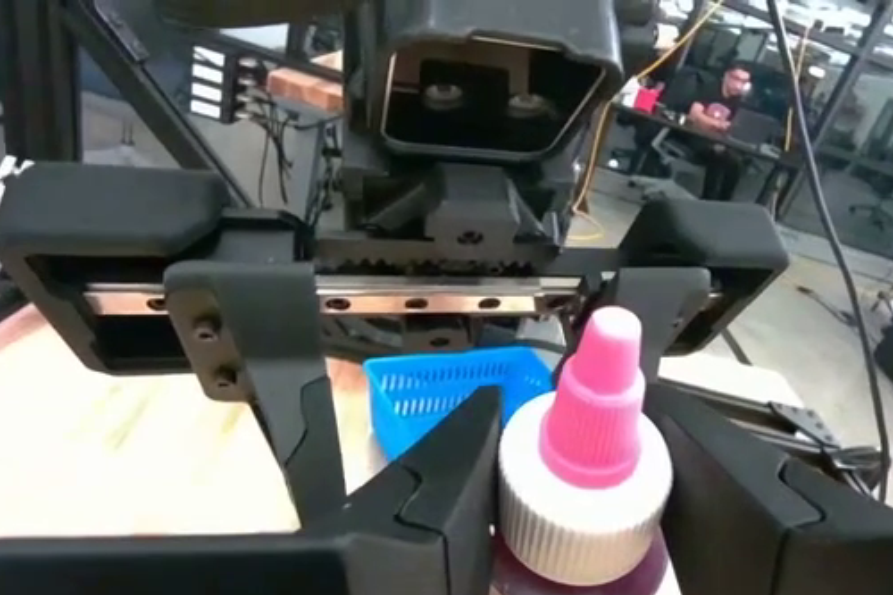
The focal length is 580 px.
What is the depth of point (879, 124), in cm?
465.4
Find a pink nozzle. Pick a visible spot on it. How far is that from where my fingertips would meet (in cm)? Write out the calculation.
Where the fingertips would meet: pixel (586, 416), depth ≈ 10.9 cm
Pink nozzle: pixel (592, 440), depth ≈ 8.0 cm
Forward = object depth − fingertip depth = 8.0 − 10.9 = -2.9 cm
Right of the fingertips ≈ -0.2 cm
Down from the fingertips ≈ -0.2 cm
Straight-line distance = √(forward² + right² + down²) = √((-2.9)² + (-0.2)² + (-0.2)²) = 2.9 cm
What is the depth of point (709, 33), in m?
3.799
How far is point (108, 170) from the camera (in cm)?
12.0
